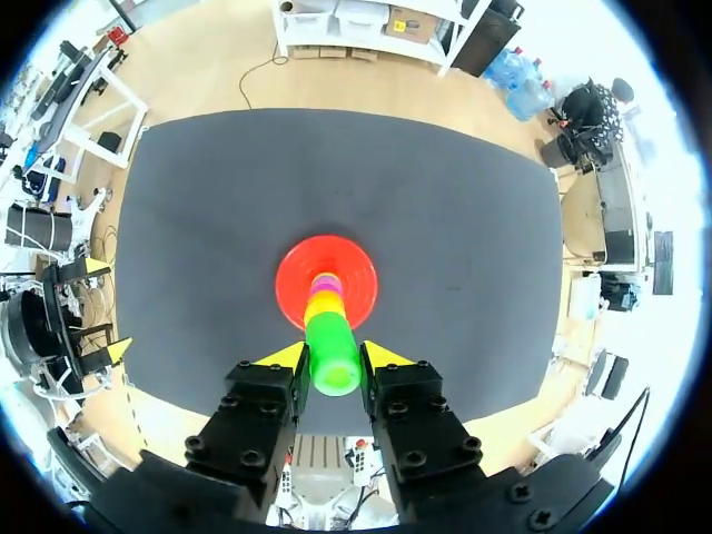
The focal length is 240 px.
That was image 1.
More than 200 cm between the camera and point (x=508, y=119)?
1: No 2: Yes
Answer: 1
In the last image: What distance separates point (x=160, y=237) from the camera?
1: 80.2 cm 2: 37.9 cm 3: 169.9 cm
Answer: 2
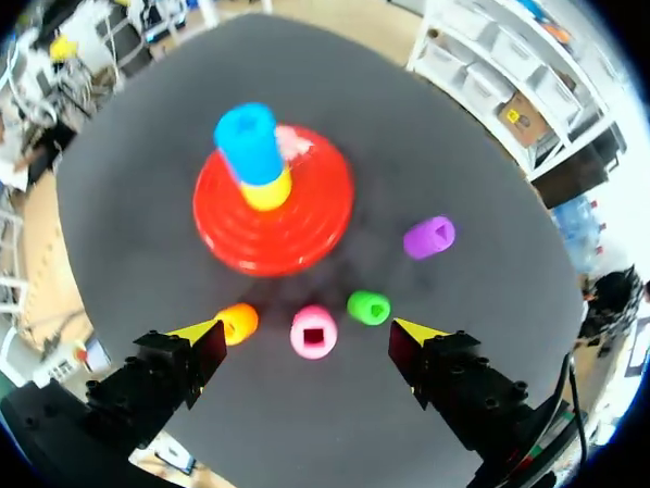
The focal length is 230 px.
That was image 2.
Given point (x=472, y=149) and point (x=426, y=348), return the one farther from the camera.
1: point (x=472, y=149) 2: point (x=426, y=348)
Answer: 1
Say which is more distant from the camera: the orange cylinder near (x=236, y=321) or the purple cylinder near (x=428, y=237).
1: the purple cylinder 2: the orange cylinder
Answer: 1
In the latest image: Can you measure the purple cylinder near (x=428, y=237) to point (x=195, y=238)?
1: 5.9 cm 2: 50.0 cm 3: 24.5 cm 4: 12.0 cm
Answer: 3
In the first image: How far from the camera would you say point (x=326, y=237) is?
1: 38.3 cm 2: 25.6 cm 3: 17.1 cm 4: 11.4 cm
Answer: 1
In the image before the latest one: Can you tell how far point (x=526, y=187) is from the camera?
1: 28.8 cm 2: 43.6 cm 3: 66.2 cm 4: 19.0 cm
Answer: 2
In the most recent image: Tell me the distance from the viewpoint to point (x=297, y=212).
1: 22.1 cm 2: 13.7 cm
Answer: 1
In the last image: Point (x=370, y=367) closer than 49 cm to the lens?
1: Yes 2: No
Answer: 1
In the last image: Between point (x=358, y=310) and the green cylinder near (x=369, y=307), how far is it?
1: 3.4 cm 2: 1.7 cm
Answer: 2
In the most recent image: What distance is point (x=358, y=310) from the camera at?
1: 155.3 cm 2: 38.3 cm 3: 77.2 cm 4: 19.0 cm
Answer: 4
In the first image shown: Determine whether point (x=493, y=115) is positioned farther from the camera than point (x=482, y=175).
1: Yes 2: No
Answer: 1
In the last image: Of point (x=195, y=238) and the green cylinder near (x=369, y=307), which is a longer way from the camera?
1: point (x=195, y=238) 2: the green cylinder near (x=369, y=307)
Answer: 1
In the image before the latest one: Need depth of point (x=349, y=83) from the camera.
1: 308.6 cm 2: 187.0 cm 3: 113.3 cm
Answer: 3
